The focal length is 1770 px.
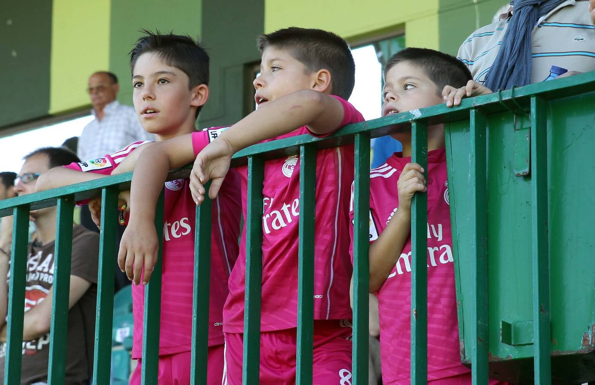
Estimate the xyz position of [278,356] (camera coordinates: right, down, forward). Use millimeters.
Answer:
(-60, 515, 5543)

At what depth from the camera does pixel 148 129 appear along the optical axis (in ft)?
22.2

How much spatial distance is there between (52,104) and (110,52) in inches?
35.1

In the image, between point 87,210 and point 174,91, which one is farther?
point 87,210

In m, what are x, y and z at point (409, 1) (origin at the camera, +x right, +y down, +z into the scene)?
(0.73, -1.25, 11.57)

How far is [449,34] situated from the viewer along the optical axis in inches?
433

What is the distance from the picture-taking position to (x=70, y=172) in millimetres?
6379

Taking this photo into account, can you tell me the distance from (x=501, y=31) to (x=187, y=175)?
1.49 m

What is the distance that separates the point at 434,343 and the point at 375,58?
7.06 m

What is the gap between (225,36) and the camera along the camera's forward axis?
44.2 feet

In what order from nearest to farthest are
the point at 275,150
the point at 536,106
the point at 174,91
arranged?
the point at 536,106, the point at 275,150, the point at 174,91

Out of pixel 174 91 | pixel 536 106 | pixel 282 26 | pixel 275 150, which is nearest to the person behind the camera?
pixel 536 106

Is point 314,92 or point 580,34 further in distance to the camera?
point 580,34

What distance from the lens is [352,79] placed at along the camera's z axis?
6.59 metres

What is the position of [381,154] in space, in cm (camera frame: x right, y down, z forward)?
(51, -23, 1071)

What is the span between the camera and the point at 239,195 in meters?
6.44

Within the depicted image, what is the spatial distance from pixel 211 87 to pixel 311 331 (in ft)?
28.1

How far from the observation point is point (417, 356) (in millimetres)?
4562

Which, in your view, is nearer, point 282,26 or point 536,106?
point 536,106

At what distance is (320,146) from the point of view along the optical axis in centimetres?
523

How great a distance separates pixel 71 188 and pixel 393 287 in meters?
1.31

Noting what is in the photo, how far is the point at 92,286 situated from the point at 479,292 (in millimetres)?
3849

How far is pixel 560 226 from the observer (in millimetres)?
4324
